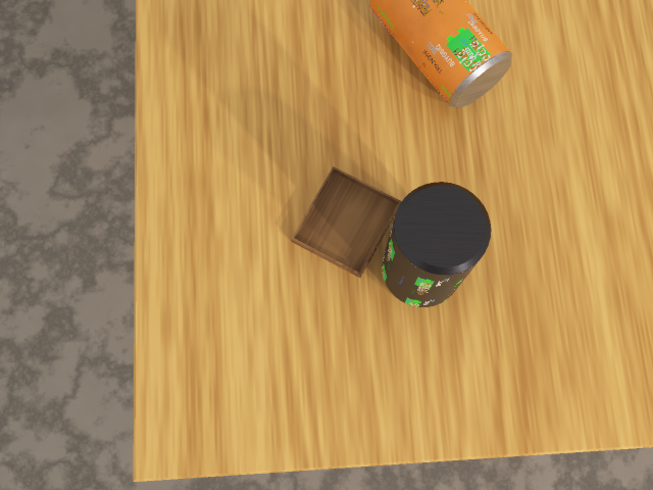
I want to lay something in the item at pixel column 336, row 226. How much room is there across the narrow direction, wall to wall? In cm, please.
6.2 cm
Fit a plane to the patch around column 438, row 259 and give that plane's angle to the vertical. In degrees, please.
90°
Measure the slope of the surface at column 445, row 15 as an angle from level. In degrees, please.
6°
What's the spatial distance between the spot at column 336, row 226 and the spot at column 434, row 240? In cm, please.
14.4 cm
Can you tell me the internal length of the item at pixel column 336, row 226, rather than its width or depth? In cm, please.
6.9 cm
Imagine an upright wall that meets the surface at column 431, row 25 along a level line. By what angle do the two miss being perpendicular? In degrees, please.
30°
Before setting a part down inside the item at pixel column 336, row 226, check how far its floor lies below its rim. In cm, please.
0.8 cm
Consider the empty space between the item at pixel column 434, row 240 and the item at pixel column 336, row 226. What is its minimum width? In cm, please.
0.7 cm
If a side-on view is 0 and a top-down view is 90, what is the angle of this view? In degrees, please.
74°
